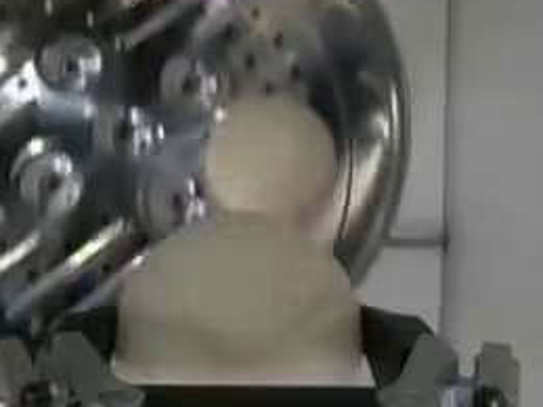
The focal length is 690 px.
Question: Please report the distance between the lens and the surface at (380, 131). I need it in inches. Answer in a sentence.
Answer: Measured from the camera, the surface at (380, 131) is 14.1 in away.

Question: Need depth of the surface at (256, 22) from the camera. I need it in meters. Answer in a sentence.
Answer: The range from the camera to the surface at (256, 22) is 0.432 m.

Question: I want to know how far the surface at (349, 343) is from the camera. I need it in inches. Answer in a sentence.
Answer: The distance from the camera to the surface at (349, 343) is 9.2 in.

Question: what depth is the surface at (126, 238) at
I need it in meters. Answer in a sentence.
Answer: The z-distance from the camera to the surface at (126, 238) is 0.385 m.

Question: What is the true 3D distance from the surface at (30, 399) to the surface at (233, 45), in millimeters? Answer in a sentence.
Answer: The distance of the surface at (30, 399) from the surface at (233, 45) is about 312 mm.

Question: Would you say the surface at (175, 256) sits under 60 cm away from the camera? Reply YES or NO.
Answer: YES

